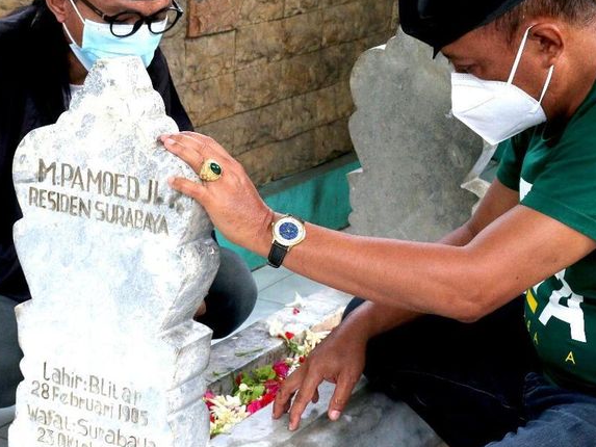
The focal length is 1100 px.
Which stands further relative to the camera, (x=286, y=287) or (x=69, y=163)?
(x=286, y=287)

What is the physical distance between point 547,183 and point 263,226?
1.92ft

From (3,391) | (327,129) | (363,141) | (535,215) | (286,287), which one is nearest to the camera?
(535,215)

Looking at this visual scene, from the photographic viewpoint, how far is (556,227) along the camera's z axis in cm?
217

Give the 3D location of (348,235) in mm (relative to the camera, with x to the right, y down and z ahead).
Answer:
(109, 25, 2345)

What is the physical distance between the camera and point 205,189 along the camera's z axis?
90.0 inches

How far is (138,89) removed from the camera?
2416 mm

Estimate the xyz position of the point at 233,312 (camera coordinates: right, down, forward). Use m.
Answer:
(-0.22, 0.31, 3.79)

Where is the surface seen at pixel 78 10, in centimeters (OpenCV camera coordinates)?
(-61, -59, 305)

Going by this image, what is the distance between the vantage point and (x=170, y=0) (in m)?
3.15

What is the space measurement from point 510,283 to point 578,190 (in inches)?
9.1

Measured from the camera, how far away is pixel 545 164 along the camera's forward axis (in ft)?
7.96

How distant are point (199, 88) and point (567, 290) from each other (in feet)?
11.2

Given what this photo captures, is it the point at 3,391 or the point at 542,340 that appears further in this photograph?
the point at 3,391

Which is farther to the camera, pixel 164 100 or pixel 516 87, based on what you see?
pixel 164 100

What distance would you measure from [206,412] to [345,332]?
433 millimetres

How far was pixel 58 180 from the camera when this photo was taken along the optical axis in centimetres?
250

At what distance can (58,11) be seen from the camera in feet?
10.2

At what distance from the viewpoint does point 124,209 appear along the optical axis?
7.99 ft

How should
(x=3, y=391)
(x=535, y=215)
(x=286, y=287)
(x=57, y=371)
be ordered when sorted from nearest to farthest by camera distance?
1. (x=535, y=215)
2. (x=57, y=371)
3. (x=3, y=391)
4. (x=286, y=287)

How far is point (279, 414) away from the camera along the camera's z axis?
2.84 metres

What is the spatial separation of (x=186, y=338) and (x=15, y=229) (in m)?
0.49

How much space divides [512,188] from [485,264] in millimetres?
644
